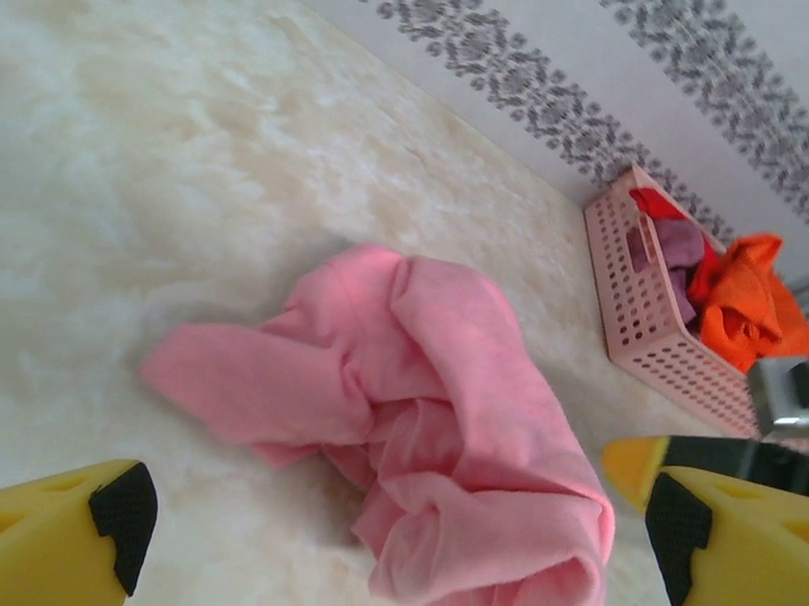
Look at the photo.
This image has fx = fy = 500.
lens-to-basket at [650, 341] distance:
18.5 inches
the basket horizontal side vs hand:
Right
